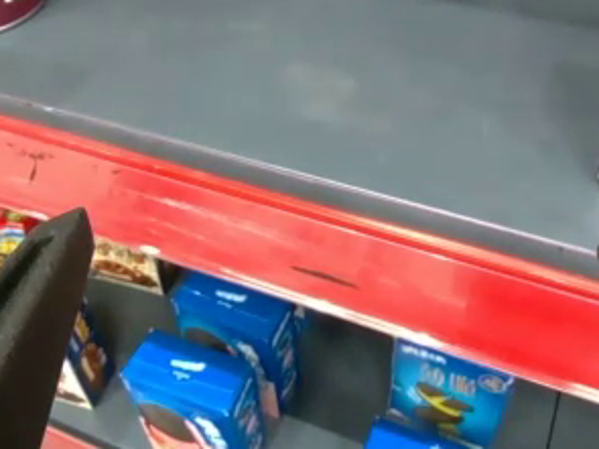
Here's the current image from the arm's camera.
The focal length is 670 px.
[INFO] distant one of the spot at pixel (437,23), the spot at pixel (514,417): the spot at pixel (514,417)
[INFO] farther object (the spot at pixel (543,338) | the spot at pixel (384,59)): the spot at pixel (384,59)
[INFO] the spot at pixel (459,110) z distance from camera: 27.5 centimetres
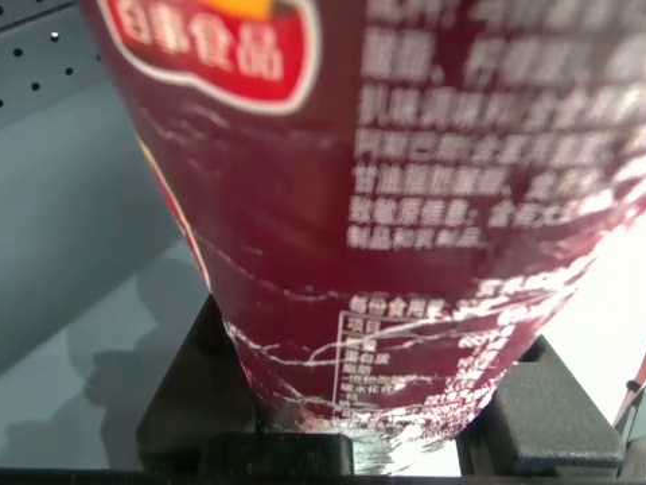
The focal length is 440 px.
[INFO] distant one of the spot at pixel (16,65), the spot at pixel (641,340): the spot at pixel (641,340)
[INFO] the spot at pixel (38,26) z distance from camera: 26.7 centimetres
